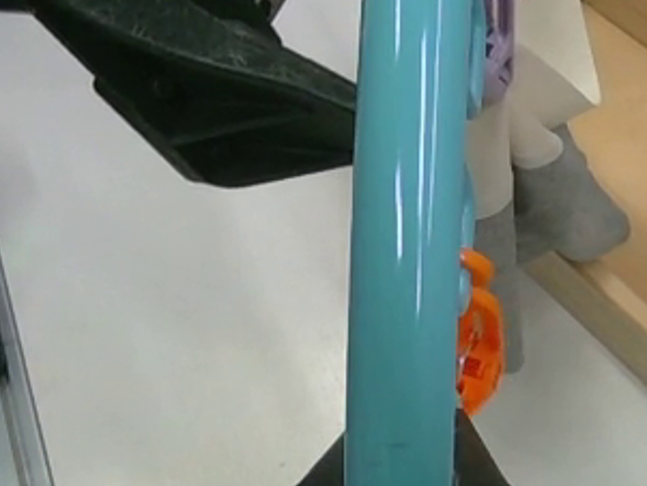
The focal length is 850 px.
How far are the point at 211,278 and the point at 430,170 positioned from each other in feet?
1.741

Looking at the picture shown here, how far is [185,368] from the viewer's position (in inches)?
22.62

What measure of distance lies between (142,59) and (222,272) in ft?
1.250

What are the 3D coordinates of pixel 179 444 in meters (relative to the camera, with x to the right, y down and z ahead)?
(-0.090, 0.127, 0.544)

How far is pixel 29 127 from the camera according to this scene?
72.1 cm

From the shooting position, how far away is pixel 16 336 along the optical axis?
0.608m

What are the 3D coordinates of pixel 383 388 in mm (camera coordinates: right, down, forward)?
(6, 15, 89)

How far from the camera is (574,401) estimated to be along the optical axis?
0.520 metres

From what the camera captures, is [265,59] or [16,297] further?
[16,297]

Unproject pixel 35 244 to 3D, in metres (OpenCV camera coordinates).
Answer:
(-0.207, 0.002, 0.652)

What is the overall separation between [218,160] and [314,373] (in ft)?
1.008

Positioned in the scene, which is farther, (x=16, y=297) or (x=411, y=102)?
(x=16, y=297)

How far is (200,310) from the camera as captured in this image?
0.599 m

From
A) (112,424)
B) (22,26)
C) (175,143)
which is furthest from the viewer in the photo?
(22,26)

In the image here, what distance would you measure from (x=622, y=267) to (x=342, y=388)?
209 mm

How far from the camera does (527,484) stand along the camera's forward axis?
0.493 metres

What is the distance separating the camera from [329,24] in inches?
29.33

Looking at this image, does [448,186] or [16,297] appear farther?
[16,297]

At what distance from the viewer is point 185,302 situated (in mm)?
605

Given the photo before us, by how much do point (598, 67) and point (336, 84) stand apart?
497mm

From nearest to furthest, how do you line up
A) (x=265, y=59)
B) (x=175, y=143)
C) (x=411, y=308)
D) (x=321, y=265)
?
(x=411, y=308), (x=265, y=59), (x=175, y=143), (x=321, y=265)

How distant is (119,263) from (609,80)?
1.312 feet

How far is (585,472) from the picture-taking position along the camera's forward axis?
493 millimetres
